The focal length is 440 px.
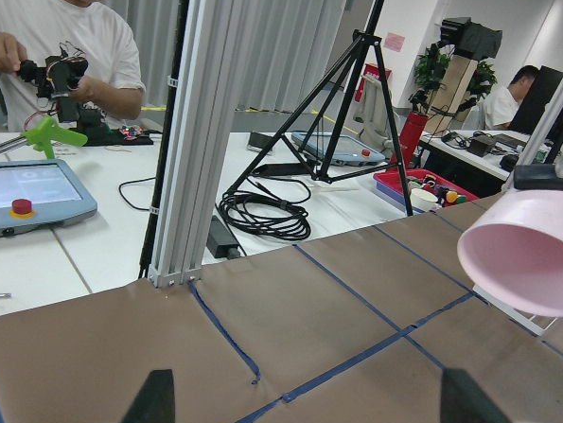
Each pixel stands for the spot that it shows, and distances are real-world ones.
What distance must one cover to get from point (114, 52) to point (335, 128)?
854 millimetres

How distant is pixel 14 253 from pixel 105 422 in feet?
1.286

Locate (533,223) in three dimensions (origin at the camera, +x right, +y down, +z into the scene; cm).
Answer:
(16.9, 0.8, 29.6)

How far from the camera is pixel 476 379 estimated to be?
0.596m

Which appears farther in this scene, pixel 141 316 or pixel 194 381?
pixel 141 316

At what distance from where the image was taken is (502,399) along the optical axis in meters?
0.576

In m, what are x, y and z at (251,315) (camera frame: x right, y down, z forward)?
(-0.040, 0.139, 0.583)

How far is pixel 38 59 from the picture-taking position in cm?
131.9

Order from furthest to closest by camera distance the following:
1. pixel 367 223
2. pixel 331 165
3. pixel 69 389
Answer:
pixel 331 165, pixel 367 223, pixel 69 389

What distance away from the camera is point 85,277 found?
2.193ft

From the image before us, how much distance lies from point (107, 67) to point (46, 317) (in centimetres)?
119.9

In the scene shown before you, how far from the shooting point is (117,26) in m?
1.493

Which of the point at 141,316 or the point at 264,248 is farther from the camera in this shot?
the point at 264,248

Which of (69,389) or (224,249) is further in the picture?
(224,249)

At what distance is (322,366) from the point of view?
1.765 feet

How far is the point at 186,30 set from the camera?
1.435ft

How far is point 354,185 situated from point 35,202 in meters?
0.876

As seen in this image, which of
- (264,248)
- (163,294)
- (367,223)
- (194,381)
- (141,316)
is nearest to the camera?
(194,381)

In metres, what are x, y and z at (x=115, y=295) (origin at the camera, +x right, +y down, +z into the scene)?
(-0.206, 0.105, 0.542)

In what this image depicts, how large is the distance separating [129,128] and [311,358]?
2.903ft

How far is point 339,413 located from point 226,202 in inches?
22.80

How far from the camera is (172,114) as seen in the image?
0.481 metres

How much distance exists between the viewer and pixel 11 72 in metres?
1.144
